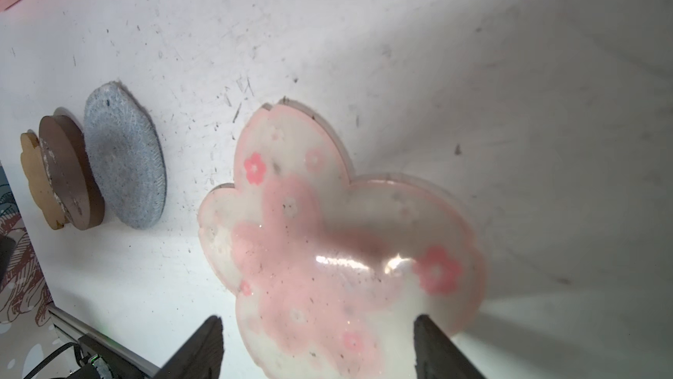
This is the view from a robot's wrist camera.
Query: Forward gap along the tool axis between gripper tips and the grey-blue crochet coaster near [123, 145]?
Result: 12.0 cm
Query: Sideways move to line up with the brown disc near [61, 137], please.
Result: Left: 23.3 cm
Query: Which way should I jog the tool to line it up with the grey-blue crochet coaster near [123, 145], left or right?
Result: Left
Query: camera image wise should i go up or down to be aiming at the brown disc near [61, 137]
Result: Up
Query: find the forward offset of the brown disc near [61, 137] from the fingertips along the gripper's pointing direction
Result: 17.0 cm
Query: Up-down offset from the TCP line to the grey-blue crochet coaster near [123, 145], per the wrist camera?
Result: Up: 2.3 cm
